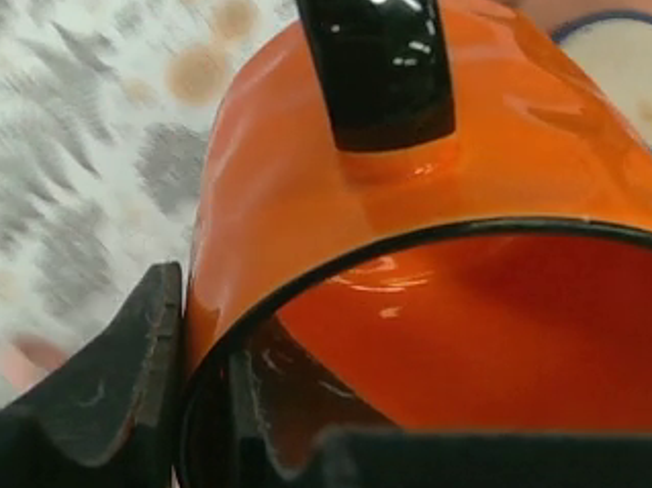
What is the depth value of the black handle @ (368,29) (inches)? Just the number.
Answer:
3.5
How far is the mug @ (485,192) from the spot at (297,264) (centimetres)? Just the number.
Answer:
2.4
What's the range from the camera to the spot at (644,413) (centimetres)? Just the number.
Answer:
15.0
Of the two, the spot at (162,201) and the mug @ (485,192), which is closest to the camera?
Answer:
mug @ (485,192)
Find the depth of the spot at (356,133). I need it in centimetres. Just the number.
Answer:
9.9
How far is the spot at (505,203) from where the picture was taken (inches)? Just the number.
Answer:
3.9
